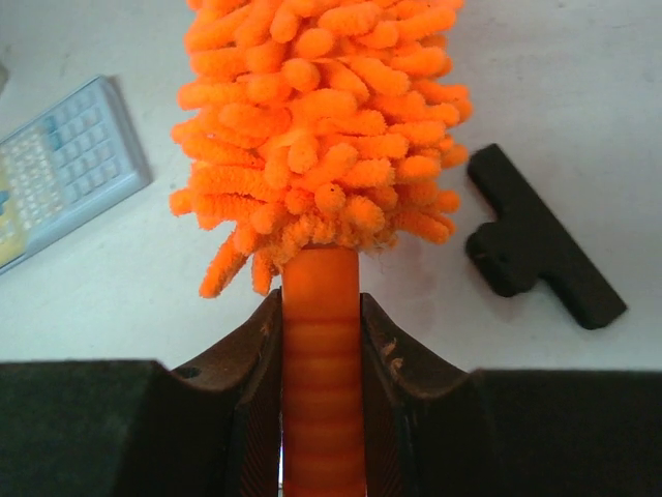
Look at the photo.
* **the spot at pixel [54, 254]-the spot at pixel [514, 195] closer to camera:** spot at pixel [514, 195]
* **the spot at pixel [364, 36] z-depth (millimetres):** 115
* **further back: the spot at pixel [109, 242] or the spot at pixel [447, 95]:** spot at pixel [109, 242]
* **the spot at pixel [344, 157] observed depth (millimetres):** 110
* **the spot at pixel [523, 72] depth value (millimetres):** 211
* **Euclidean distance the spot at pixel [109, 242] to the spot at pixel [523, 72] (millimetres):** 264
